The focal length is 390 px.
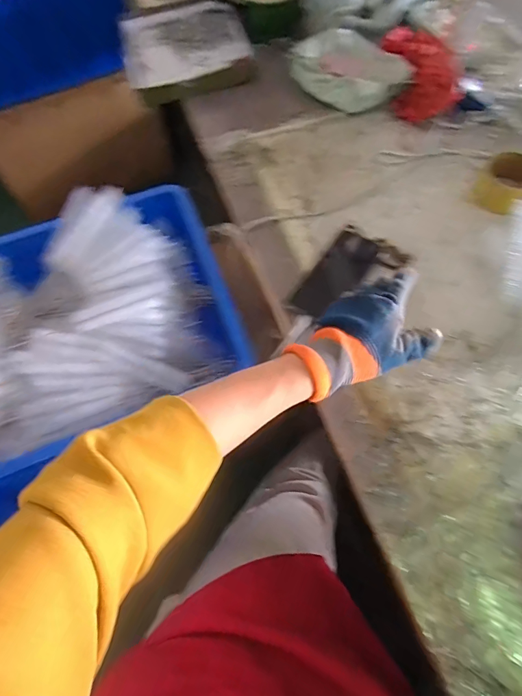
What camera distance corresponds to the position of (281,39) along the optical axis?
30.78 inches

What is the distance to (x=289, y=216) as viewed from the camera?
593mm

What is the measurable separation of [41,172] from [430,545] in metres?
1.71

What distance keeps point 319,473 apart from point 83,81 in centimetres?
136.8

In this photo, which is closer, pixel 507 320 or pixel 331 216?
pixel 507 320

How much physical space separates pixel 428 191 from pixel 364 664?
64.1 cm

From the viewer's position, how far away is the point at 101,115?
1.36 meters

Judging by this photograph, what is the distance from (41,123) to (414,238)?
1.39 m

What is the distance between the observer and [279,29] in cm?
78.1

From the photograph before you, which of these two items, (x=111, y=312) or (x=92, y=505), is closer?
(x=92, y=505)

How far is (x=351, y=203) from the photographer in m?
0.60

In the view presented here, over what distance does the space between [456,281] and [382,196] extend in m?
0.18

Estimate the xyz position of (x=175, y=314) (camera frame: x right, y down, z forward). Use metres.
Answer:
(-0.122, -0.048, 0.556)

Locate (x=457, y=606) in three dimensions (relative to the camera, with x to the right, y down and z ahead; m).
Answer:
(0.182, 0.240, 0.362)

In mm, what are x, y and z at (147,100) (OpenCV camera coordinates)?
(-209, -457, 720)

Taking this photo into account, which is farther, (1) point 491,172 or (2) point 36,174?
(2) point 36,174

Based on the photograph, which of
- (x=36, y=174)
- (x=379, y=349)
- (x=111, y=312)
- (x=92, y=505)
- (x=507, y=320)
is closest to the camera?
(x=92, y=505)

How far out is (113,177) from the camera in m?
1.61

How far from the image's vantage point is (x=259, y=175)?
637 mm

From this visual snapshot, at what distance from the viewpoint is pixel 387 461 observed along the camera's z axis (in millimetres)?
429

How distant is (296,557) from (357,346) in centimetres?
38.3

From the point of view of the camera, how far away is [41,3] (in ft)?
3.38

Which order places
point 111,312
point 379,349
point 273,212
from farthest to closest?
point 273,212
point 111,312
point 379,349
